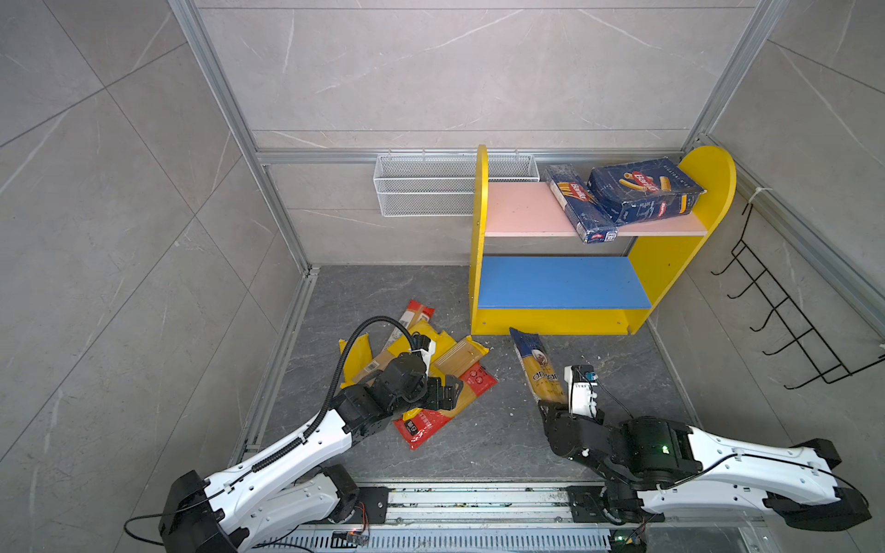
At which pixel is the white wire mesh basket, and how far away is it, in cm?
(428, 190), 89.8 cm
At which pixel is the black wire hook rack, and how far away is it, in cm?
(779, 302), 69.0 cm
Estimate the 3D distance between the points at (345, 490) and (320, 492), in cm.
5.4
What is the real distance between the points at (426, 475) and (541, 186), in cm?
76.2
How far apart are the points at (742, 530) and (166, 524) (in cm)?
105.6
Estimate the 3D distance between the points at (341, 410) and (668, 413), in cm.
84.5
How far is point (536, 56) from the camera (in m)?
0.763
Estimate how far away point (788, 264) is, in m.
0.681
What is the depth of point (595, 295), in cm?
95.9
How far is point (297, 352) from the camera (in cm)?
100.6
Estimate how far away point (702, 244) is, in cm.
76.0
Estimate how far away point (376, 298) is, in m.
1.136
